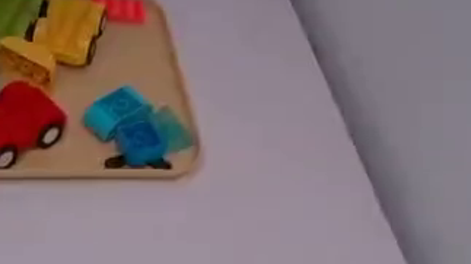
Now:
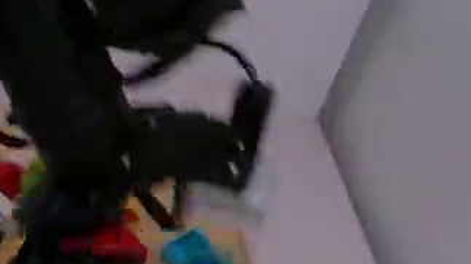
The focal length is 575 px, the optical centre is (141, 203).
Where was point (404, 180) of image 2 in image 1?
[370, 12]
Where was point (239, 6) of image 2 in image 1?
moved
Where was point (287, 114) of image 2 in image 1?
out of view
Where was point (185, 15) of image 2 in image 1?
moved
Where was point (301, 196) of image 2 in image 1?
[251, 44]
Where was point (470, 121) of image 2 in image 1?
out of view
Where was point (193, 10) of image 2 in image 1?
moved
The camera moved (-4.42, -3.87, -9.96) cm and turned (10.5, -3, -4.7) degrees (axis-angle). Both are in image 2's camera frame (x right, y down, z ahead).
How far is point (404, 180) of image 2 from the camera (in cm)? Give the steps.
Same point in image 1: (370, 12)
Lens distortion: small
Without the rotation = (370, 12) rotated by (-10.5, 3, 4.7) degrees = (406, 140)
Disparity in y = 140 - 180 = -40 px
Pixels from centre = 140 - 203 = -63 px
Depth = (focal length * move down - pixels from centre * move ahead) / disparity = (575 * (-3.87) - (-63) * (-9.96)) / (-40) = (-2225.25 - 627.48) / (-40) = -2852.73 / (-40) = 71.3 cm
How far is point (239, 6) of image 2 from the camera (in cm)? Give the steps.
Same point in image 1: it moved, so can't triangulate
Estimated depth ~ 25.8 cm
